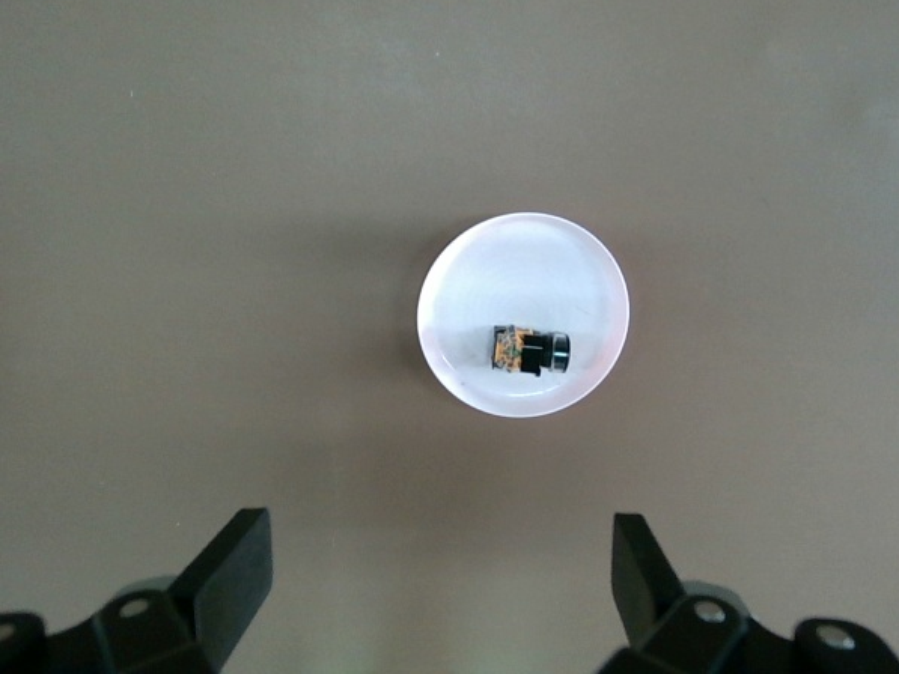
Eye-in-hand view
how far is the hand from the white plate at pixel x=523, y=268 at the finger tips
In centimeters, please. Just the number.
36.1
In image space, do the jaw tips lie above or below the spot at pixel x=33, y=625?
above
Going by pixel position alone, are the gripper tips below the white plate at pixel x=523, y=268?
yes
